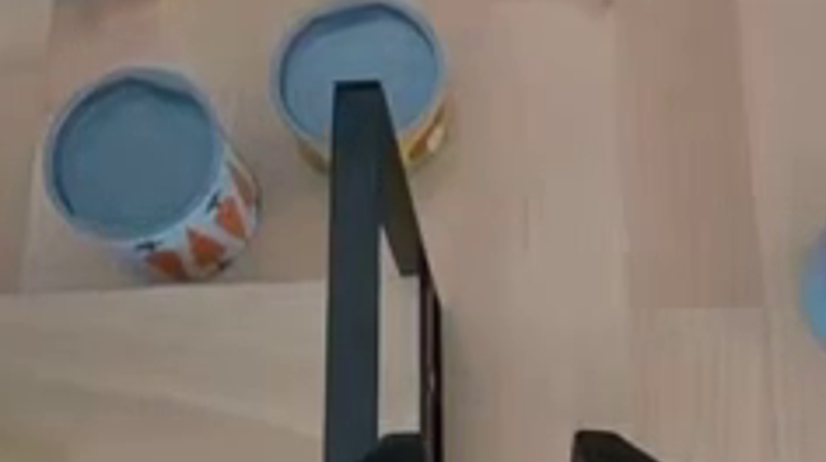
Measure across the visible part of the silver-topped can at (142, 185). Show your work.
True span ≈ 6.0 cm
Opposite edges: (75, 226), (225, 135)
Apparent span = √((225 - 75)² + (226 - 135)²) = 175 px
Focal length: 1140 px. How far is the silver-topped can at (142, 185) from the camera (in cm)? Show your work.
Depth = focal length × true span / apparent span = 1140 × 6.0 / 175 = 39.1 cm
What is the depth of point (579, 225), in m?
0.418
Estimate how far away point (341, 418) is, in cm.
22.4
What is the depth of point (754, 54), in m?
0.430
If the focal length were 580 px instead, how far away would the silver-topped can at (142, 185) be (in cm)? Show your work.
Depth = focal length × true span / apparent span = 580 × 6.0 / 175 = 19.9 cm
